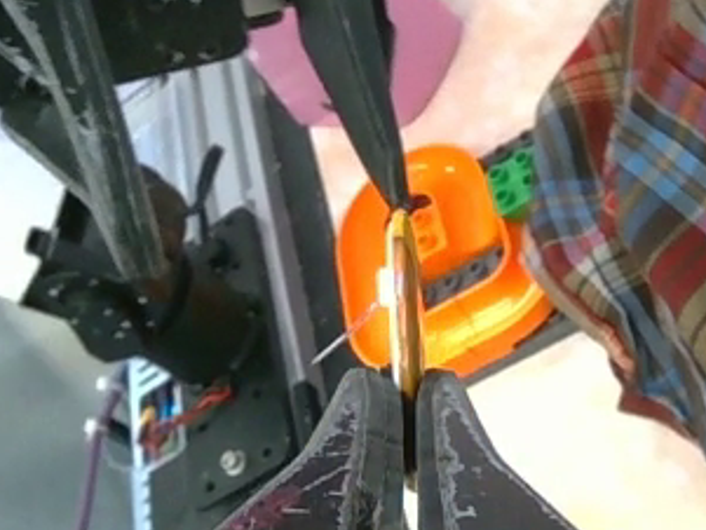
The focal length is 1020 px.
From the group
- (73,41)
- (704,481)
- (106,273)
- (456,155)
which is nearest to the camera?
(73,41)

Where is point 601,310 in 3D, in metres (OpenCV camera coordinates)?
(0.106, 0.019, 0.425)

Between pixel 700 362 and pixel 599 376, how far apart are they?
0.13 meters

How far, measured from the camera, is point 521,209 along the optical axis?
50.1 centimetres

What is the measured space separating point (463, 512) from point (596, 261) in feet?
1.15

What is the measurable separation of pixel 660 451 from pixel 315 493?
14.08 inches

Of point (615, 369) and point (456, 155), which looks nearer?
point (615, 369)

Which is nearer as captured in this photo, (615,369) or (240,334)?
(615,369)

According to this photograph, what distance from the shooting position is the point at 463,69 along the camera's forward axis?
0.62 m

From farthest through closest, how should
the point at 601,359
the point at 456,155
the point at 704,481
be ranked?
the point at 456,155, the point at 601,359, the point at 704,481

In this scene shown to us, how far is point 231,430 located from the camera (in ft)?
1.89

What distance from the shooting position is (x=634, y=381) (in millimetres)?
405

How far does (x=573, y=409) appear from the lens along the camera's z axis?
0.46 metres

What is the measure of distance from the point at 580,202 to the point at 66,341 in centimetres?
41.0

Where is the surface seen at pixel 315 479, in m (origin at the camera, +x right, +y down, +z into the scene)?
(-0.003, 0.021, 0.101)

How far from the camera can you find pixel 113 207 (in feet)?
0.60

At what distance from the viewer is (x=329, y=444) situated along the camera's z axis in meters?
0.11

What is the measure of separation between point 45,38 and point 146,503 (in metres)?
0.45

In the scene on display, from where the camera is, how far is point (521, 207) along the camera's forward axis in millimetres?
501

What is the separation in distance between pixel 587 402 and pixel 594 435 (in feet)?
0.06

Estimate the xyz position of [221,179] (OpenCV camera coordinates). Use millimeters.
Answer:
(-89, -59, 711)

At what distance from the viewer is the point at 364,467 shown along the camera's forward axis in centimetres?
10.4

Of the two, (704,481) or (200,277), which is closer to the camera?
(704,481)
